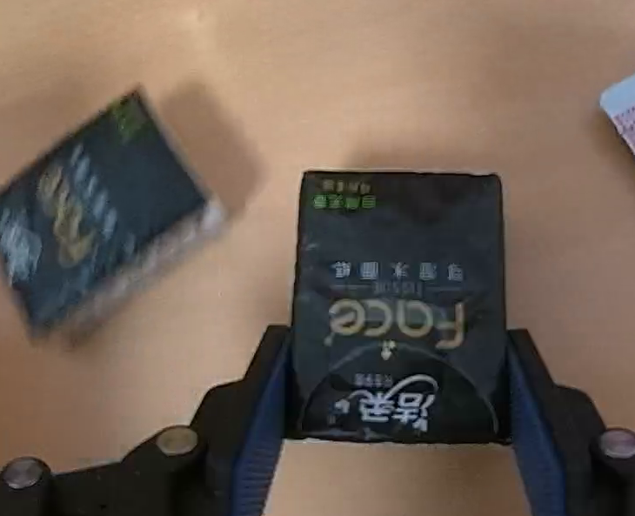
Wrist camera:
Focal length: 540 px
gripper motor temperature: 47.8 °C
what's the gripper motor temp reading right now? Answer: 47.8 °C
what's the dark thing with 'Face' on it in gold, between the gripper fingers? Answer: It's a small pack of facial tissues.
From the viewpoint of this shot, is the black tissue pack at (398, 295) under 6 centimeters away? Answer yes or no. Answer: no
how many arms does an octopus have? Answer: An octopus has eight arms.
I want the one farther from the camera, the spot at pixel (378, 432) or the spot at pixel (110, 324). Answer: spot at pixel (110, 324)
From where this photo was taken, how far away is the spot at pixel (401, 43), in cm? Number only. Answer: 16.2
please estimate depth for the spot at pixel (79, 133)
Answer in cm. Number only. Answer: 13.7
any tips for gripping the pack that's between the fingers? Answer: Use a light grip on its sides, since it's soft and will crush or crumple if squeezed hard.
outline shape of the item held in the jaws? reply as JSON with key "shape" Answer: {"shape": "rectangle"}
